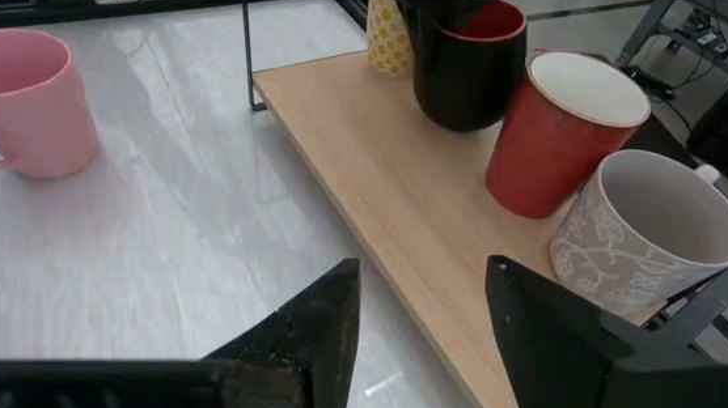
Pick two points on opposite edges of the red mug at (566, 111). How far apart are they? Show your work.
Real span: about 13.9 cm
Edge pixels: (488, 190), (612, 66)
Span in the image = sqrt((612 - 488)^2 + (190 - 66)^2) = 175 px
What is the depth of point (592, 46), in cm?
255.1
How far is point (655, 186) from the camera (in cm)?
31.1
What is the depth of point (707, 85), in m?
2.381
